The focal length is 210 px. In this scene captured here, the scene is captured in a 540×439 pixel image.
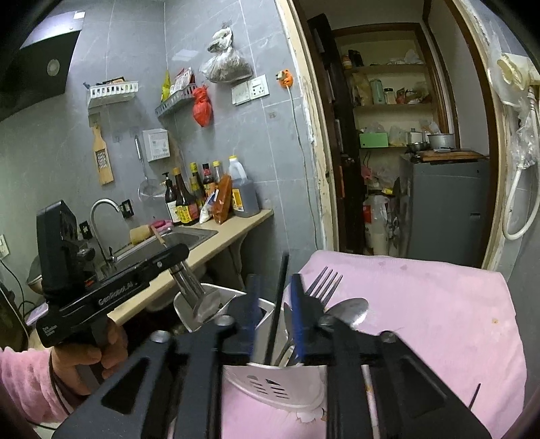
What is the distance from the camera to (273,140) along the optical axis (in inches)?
28.67

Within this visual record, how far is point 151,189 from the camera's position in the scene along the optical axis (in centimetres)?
89.6

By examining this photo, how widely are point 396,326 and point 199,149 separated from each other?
1029mm

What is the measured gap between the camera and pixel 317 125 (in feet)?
2.09

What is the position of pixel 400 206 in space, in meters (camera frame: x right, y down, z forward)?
(0.901, -0.154, 1.250)

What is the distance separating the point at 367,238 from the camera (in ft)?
5.12

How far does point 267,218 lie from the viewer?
89.6 cm

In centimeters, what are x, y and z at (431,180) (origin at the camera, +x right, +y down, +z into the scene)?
(75.1, -22.2, 74.8)

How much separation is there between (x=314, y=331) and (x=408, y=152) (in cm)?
158.1

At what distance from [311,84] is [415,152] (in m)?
0.78

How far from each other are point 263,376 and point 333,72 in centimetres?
162.7

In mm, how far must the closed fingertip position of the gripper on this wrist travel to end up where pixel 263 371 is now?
79

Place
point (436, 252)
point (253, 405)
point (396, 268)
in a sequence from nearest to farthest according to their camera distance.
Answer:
1. point (253, 405)
2. point (396, 268)
3. point (436, 252)

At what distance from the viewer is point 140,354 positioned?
0.06 meters

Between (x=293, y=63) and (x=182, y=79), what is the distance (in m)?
0.53

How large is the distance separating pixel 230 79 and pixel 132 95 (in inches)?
19.41

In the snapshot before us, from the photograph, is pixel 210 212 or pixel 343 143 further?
pixel 343 143

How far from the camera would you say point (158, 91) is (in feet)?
2.69

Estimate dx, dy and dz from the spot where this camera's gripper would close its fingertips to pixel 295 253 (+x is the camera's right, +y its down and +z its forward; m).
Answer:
(0.101, 0.074, 0.769)

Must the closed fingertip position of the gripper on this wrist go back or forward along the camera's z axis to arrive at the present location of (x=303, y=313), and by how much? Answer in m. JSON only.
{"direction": "back", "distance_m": 0.042}

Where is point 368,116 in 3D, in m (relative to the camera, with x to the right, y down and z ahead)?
(0.880, -1.017, 1.545)

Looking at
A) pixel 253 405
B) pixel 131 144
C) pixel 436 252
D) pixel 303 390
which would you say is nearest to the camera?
pixel 303 390

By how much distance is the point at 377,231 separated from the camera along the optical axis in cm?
148.3

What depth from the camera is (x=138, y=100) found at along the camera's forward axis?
74.4 centimetres

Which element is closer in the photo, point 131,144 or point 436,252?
point 131,144

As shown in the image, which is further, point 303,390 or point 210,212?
point 210,212

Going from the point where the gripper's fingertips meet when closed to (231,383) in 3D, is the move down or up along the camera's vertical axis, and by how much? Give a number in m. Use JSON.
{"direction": "down", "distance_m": 0.173}
